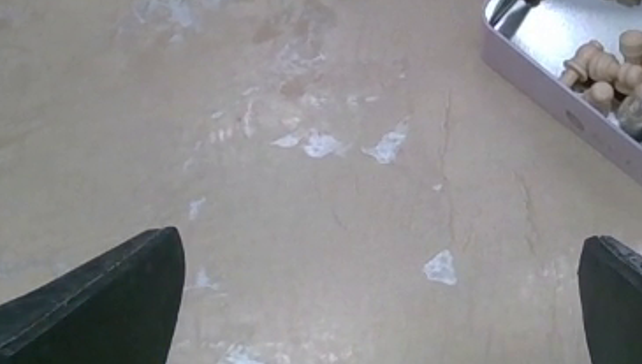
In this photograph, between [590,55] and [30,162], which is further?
[30,162]

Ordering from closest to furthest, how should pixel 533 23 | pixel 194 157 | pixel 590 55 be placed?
pixel 590 55 < pixel 533 23 < pixel 194 157

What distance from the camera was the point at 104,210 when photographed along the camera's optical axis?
43.0 cm

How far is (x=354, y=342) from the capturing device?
0.390 meters

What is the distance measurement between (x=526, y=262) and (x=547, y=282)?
0.014 metres

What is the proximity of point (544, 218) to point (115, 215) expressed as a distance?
0.229m

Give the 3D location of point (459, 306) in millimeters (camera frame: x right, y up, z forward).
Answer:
(71, -63, 383)

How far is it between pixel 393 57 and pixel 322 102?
0.046 metres

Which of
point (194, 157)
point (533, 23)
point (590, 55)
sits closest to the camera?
point (590, 55)

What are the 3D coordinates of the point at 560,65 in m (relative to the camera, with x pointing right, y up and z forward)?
(0.129, 0.062, 0.393)

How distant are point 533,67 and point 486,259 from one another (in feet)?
0.329

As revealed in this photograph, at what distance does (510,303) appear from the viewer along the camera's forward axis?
379 mm

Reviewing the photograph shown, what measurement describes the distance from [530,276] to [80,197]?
9.66 inches

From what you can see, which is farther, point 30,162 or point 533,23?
point 30,162

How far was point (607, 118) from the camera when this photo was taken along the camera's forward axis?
34.3 centimetres

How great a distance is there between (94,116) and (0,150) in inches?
2.19

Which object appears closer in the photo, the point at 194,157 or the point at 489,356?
the point at 489,356

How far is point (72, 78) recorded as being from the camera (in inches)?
17.70

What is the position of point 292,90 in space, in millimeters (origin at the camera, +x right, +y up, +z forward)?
(-14, 51, 423)

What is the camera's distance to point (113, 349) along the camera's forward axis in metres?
0.120

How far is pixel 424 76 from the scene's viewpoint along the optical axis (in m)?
0.409

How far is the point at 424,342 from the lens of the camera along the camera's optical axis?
0.383 meters

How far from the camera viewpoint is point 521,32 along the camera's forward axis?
40.1 cm
